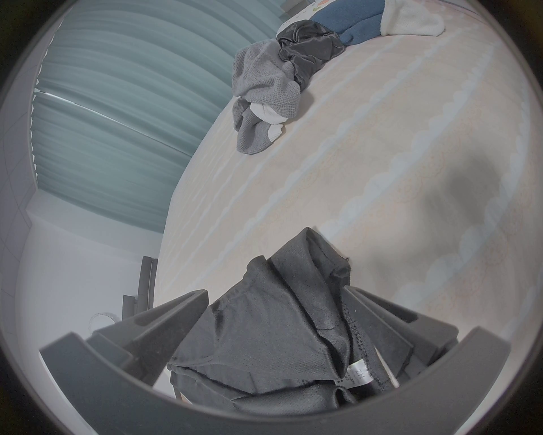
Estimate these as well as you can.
**Work out how far point (x=269, y=160) is from the camera's viewpoint.**
8.6 inches

**Tell me how far into the scene point (x=273, y=144) sits, measured from the camera.**
8.8 inches

**Tell me the distance from the camera to point (x=362, y=228).**
4.0 inches

**Camera-wise, point (x=184, y=141) or point (x=363, y=280), which is closer?**
Point (x=363, y=280)

**Point (x=285, y=297) is how far from the camera?**
4.6 inches

**Estimate depth: point (x=313, y=184).**
5.8 inches

**Please determine how far apart point (x=285, y=297) and point (x=273, y=144) are.**
8.5 inches

